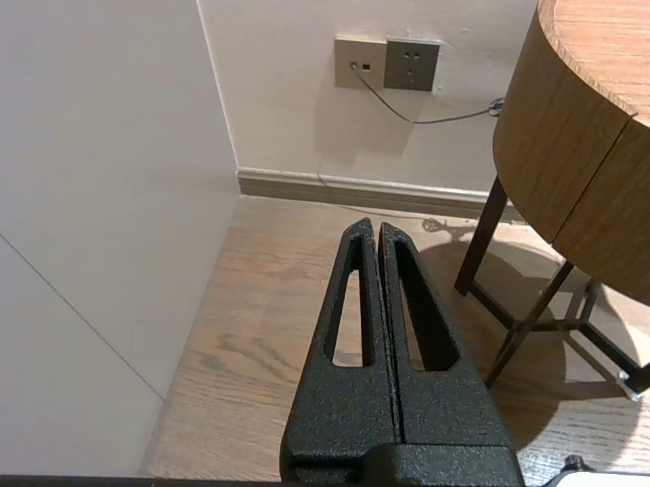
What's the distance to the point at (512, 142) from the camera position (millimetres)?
439

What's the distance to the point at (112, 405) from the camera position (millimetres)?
663

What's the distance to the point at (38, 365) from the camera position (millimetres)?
498

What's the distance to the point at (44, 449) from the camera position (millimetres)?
526

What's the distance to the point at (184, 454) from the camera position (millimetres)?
766

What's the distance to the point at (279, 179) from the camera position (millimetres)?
1073

